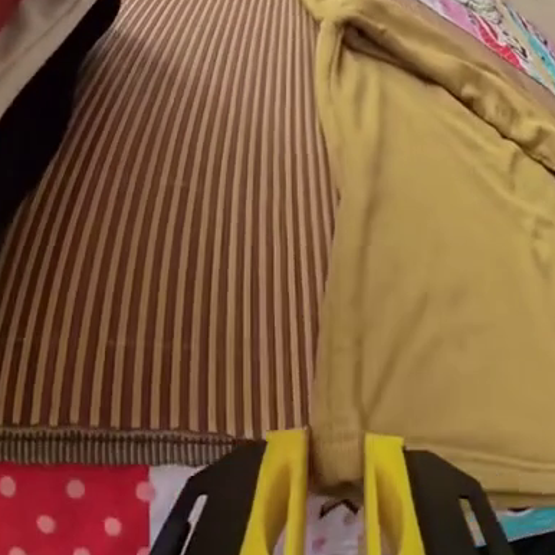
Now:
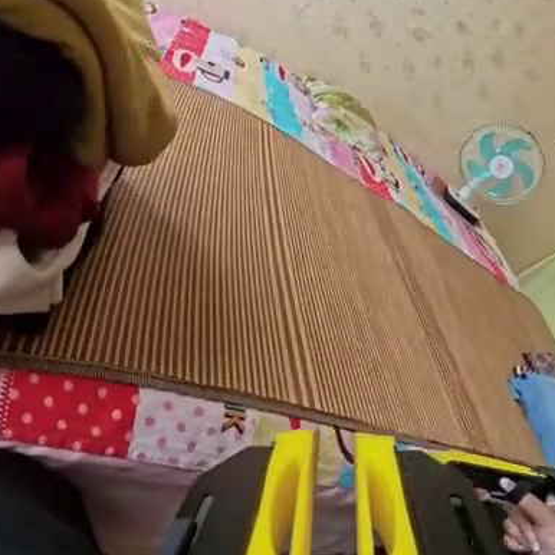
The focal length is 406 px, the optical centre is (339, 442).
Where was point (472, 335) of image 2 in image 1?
out of view
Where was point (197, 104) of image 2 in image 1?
out of view
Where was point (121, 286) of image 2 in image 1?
[102, 228]
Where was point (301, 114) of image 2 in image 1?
out of view
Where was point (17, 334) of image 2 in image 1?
out of view
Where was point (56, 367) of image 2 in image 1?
out of view
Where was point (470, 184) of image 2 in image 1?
out of view
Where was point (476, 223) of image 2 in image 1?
out of view
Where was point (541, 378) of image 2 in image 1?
out of view
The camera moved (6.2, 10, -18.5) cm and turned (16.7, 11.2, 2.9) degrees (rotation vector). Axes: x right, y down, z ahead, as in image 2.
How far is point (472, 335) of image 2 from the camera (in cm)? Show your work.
Same point in image 1: out of view, so can't triangulate
Depth ~ 86.9 cm
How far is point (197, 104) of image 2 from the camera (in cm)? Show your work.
Same point in image 1: out of view, so can't triangulate
Depth ~ 60.7 cm
